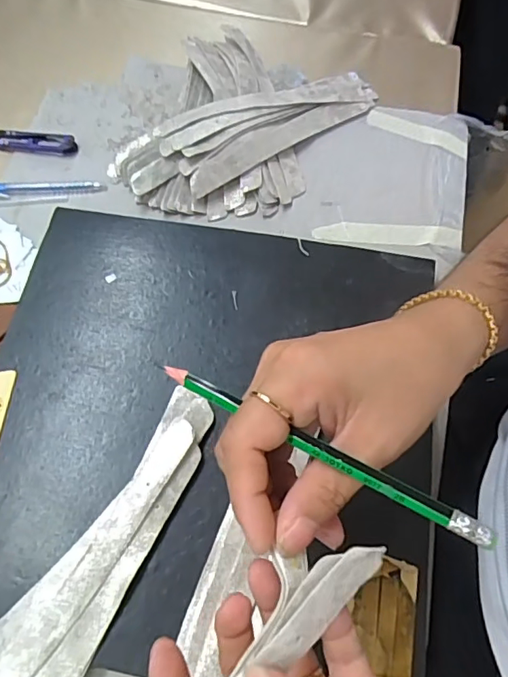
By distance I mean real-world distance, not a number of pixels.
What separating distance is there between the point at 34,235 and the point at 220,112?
0.191 metres

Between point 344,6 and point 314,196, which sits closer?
point 314,196

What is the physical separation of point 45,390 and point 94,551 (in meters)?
0.113

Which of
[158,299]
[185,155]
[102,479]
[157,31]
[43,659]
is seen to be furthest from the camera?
[157,31]

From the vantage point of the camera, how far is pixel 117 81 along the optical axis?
1.614ft

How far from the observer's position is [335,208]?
44.9 cm

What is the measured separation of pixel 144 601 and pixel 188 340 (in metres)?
0.169

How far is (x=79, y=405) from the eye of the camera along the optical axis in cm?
34.3

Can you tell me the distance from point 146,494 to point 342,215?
0.922ft

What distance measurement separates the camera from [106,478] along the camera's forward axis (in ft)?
1.070

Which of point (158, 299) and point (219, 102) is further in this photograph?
point (219, 102)

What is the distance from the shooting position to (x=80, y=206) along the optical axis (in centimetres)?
43.9

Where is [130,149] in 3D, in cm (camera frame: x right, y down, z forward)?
(-10.8, -16.4, 43.9)

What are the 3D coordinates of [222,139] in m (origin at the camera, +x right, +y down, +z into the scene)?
(-0.028, -0.170, 0.436)

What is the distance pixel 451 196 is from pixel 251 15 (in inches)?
11.79

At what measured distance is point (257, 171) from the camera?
43.8 cm

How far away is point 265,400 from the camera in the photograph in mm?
197

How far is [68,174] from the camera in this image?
17.46 inches

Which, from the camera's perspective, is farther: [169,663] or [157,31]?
[157,31]

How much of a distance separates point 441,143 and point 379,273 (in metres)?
0.174

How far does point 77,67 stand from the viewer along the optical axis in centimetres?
49.7

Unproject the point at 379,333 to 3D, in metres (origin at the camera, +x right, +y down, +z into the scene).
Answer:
(0.053, -0.002, 0.223)

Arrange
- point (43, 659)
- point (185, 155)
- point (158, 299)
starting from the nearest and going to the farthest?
point (43, 659) → point (158, 299) → point (185, 155)
